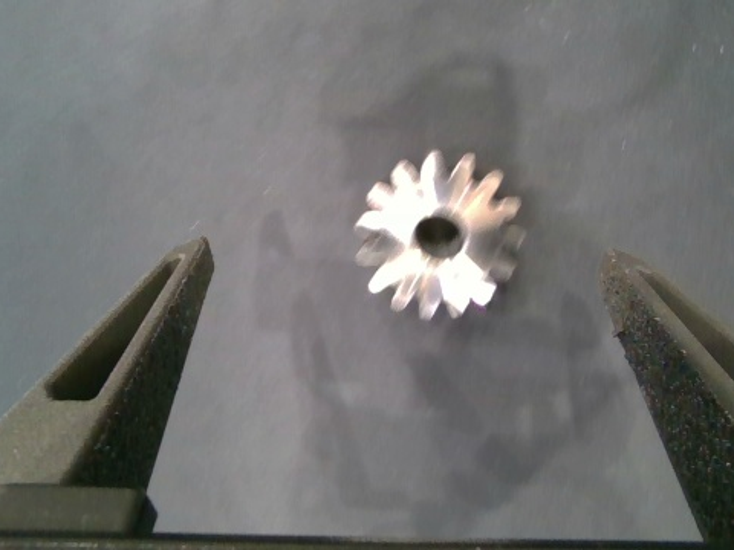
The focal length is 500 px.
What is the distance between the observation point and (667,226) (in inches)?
6.79

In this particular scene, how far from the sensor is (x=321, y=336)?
0.651 ft

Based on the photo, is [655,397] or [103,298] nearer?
[655,397]

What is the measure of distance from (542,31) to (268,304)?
136mm

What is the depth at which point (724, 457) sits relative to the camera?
7.9cm

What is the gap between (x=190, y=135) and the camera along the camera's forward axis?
0.587 feet

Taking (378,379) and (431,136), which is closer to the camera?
(431,136)

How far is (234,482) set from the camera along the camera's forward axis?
22.4 centimetres

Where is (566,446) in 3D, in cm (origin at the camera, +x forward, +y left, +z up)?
(20.2, -8.2, -7.0)

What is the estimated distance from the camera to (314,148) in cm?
17.6

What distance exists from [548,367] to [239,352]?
124 mm

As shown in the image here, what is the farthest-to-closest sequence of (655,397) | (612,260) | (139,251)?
(139,251) → (612,260) → (655,397)

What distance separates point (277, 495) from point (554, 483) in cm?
12.1

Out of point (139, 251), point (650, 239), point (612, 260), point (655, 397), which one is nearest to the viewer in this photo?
point (655, 397)

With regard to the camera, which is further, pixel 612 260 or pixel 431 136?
pixel 431 136

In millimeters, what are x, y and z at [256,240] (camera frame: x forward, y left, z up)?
(189, 42, 13)

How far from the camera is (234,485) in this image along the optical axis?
22.5cm

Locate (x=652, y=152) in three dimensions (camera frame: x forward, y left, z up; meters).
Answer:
(0.166, -0.096, 0.041)

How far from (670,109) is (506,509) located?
0.169 meters

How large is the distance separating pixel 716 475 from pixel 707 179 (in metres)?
0.122

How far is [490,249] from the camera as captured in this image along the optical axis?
14.9 centimetres

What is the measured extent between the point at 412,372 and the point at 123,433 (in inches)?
5.29

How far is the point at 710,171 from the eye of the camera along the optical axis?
6.54 inches
